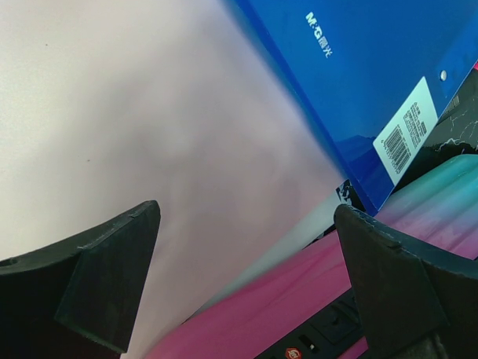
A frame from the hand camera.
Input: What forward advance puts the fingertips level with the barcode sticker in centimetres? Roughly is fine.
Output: ~8 cm
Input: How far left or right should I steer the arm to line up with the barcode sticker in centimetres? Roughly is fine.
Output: right by 11 cm
